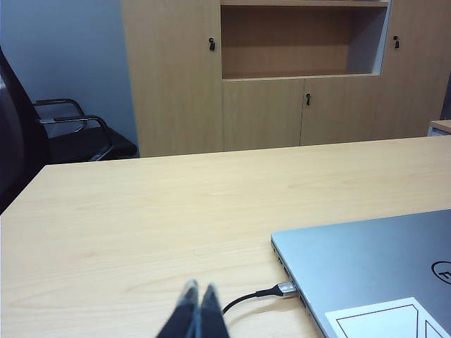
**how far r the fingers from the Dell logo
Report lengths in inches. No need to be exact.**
Approx. 14 in.

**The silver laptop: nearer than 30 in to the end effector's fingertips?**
Yes.

